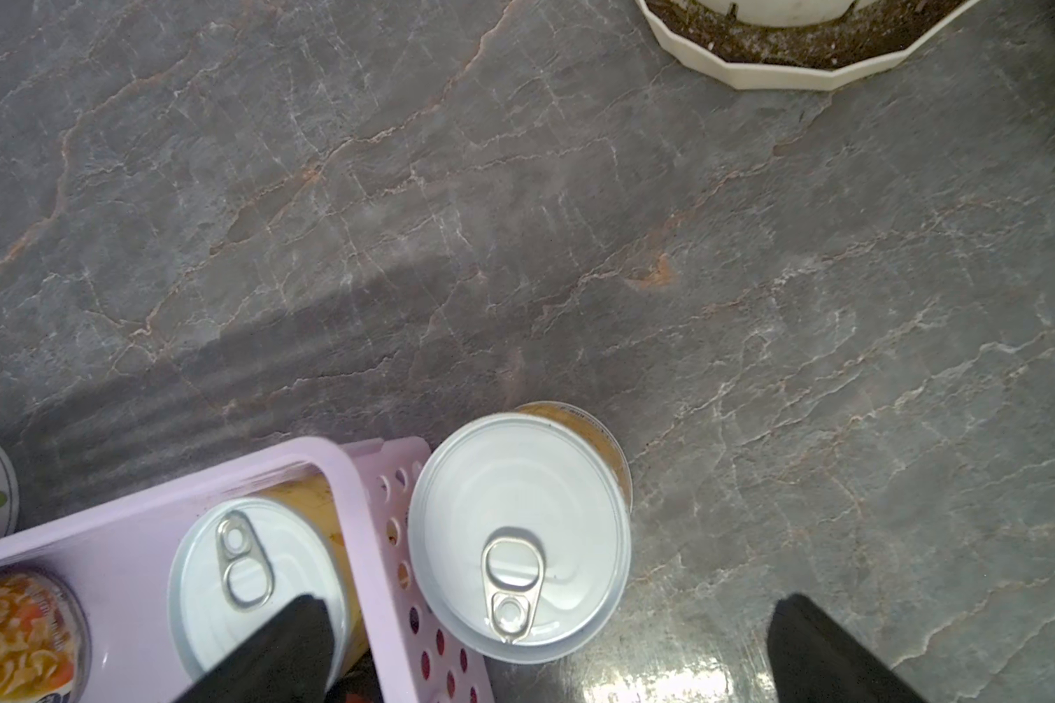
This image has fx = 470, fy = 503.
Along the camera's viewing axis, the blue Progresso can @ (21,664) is 0.228 metres out.
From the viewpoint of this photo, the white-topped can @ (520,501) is 0.154 metres away.
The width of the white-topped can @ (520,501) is 0.073 metres.
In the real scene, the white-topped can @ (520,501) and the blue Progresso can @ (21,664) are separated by 0.274 metres, point to point.
